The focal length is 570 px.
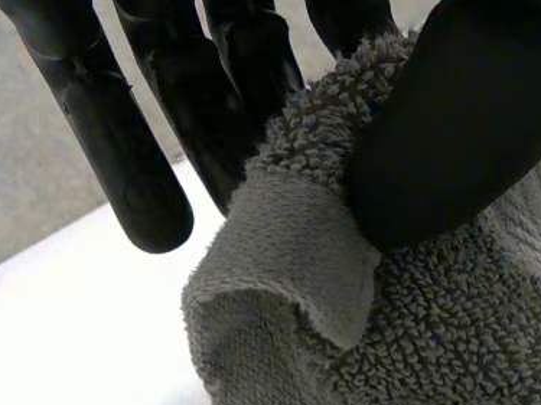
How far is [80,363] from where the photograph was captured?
0.30 metres

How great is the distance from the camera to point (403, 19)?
2.176ft

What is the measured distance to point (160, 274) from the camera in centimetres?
35.8

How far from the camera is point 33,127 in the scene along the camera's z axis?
22.84 inches

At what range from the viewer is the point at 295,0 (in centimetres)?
62.4

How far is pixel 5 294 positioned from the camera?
1.599 ft

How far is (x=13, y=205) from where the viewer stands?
1.936ft

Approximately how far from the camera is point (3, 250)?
0.59 meters

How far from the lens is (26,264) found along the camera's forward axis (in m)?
0.54
